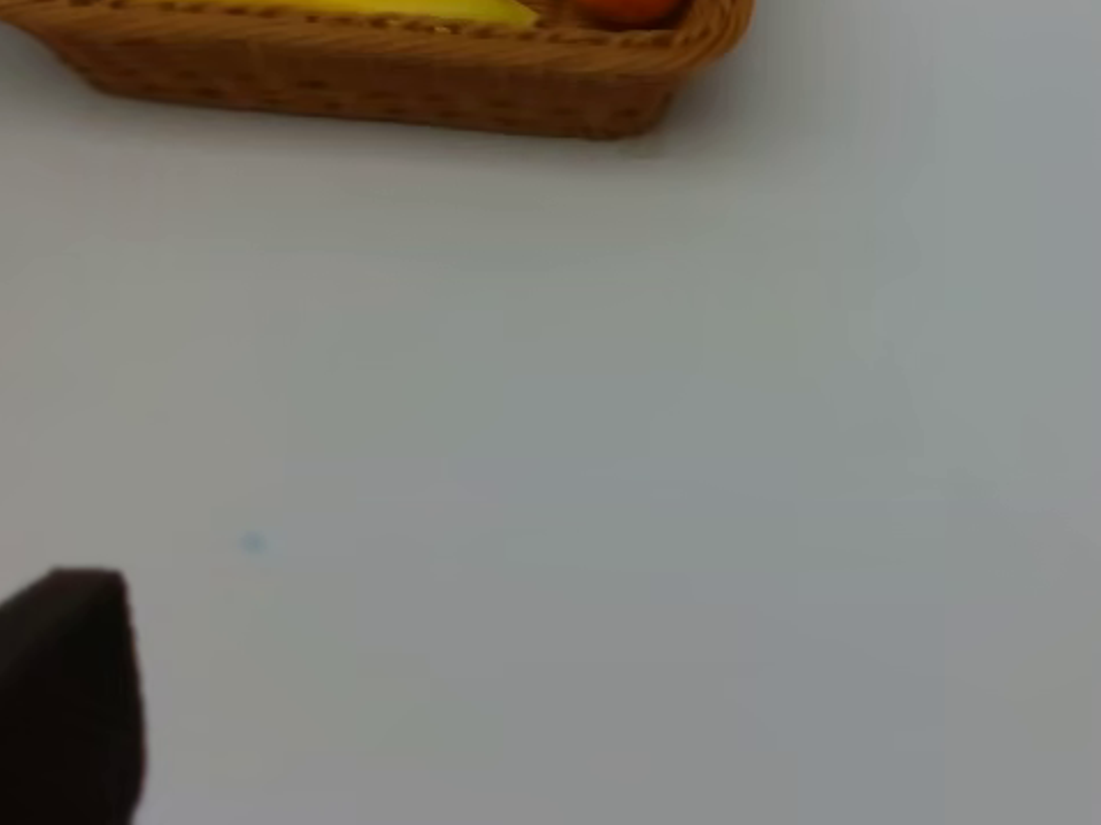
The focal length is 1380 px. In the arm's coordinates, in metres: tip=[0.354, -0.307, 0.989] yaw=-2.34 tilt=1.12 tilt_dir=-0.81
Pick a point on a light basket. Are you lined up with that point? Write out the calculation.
Light basket: at (355, 81)
Where the gripper would land if lowered straight down: below the picture
Gap right in the picture ≈ -0.098 m
Gap up in the picture ≈ 0.351 m
Picture right, in the arm's axes = (cos(yaw), sin(yaw)) = (cos(-2.34), sin(-2.34)) = (-0.696, -0.718)
Picture up, in the arm's axes = (-sin(yaw), cos(yaw)) = (0.718, -0.696)
Move = gap right × picture right + gap up × picture up = -0.098 × (-0.696, -0.718) + 0.351 × (0.718, -0.696) = (0.320, -0.174) m
Goal = tip + move = (0.354, -0.307) + (0.320, -0.174) = (0.674, -0.481) m
Distance to move = √(0.320² + (-0.174)²) = 0.364 m
Lined up (within 0.02 m)? 0.364 ≥ 0.02, so no
